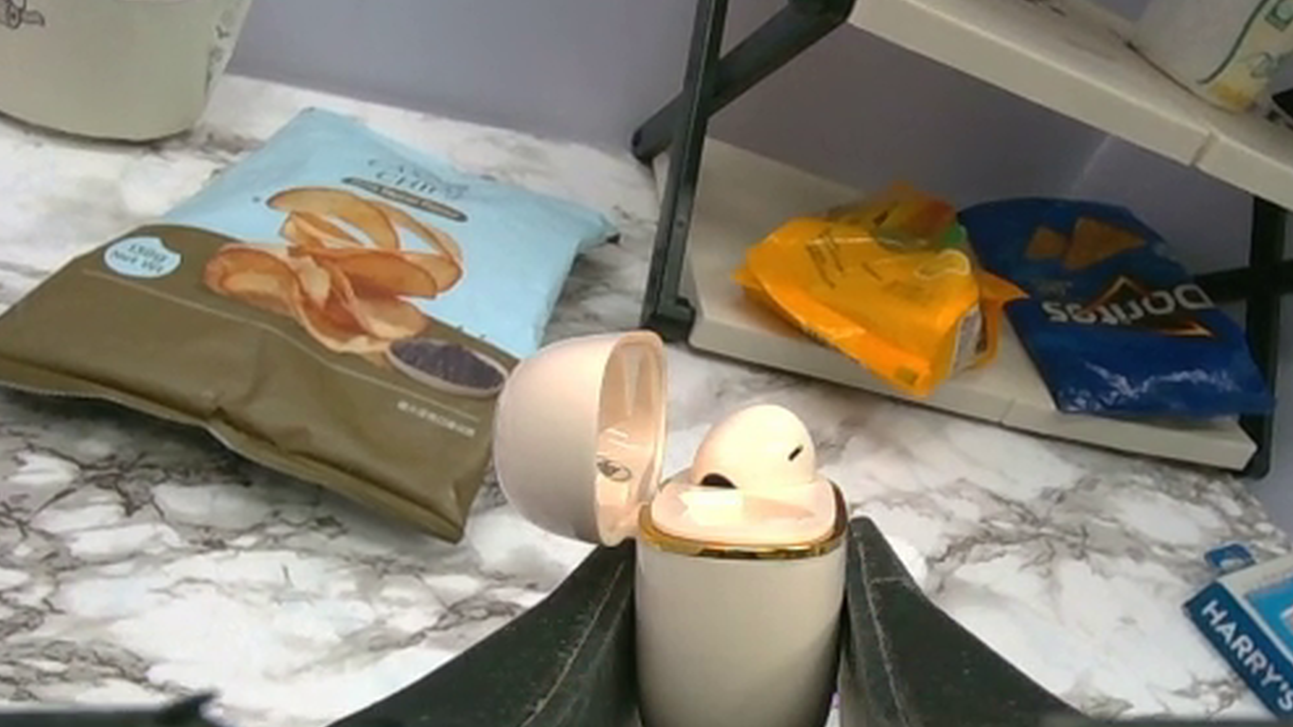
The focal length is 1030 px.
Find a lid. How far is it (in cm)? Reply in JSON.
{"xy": [582, 411], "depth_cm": 13.5}
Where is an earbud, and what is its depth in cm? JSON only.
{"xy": [755, 451], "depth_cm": 13.6}
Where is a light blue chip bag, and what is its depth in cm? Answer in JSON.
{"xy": [336, 309], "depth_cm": 44.4}
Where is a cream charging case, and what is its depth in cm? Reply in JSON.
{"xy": [739, 568], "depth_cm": 11.5}
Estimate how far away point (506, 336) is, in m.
0.470
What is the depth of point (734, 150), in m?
0.784
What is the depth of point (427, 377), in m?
0.438
